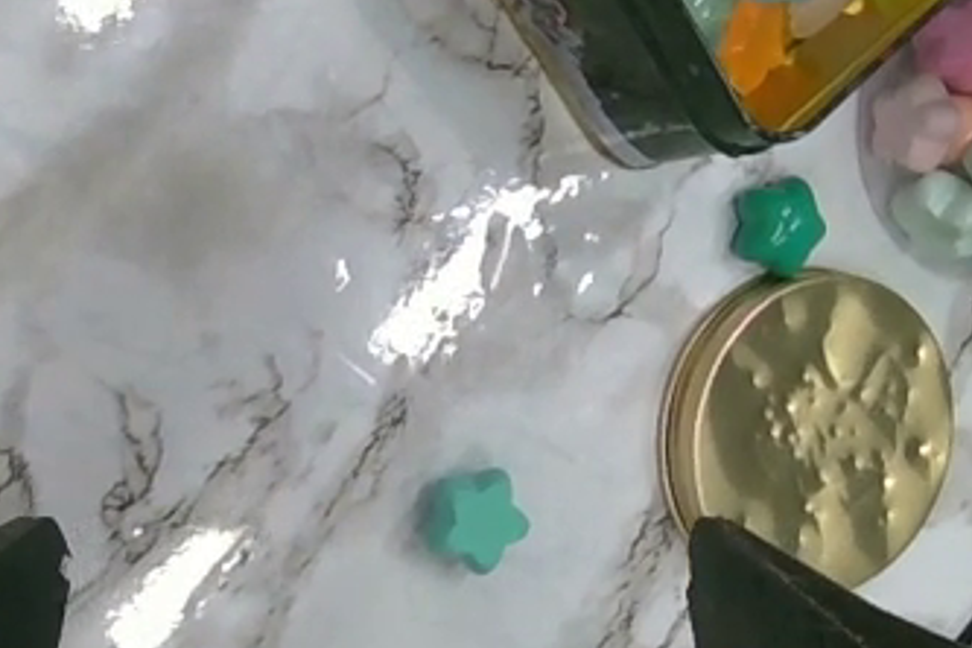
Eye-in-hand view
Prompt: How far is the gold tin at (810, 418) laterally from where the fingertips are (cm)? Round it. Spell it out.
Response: right: ten centimetres

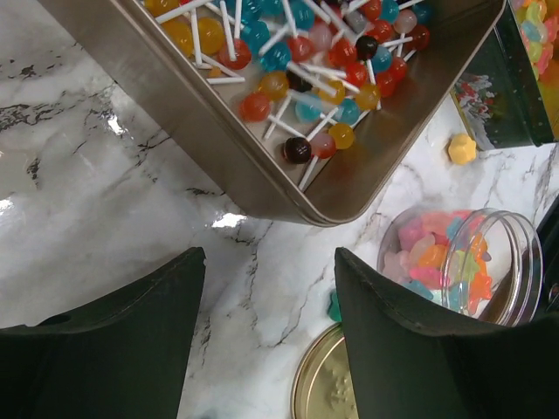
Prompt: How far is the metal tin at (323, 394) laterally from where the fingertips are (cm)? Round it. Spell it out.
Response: right: three centimetres

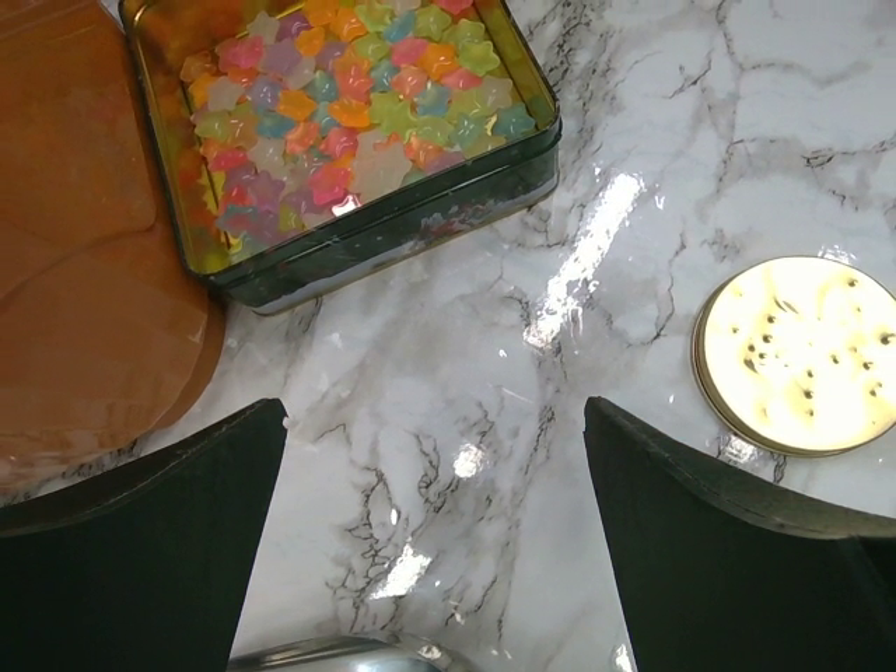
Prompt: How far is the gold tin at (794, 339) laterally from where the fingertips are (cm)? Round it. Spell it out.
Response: right: fifteen centimetres

